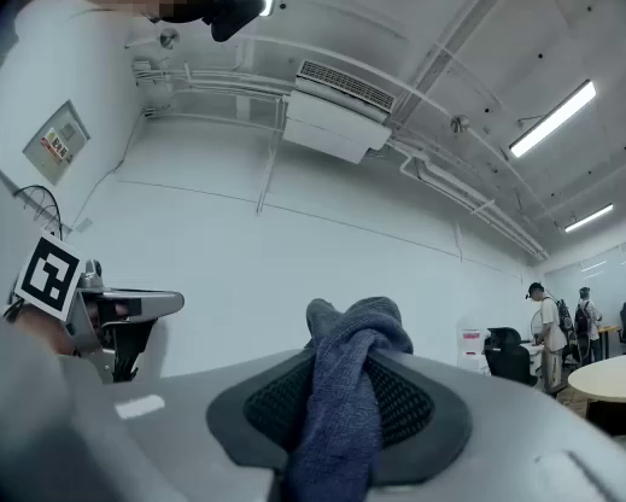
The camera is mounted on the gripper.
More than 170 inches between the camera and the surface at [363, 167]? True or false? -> False.
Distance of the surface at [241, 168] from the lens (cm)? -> 174.3 centimetres.
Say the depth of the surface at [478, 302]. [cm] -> 186.5 centimetres.
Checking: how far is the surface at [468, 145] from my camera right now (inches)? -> 75.7 inches.
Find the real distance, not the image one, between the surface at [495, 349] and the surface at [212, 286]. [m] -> 2.229 metres.
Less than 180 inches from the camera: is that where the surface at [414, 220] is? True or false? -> True.
